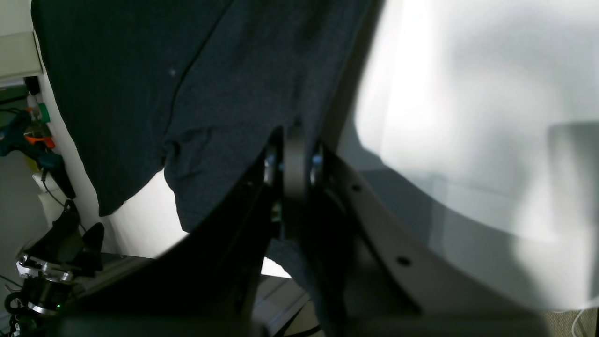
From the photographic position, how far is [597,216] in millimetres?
66
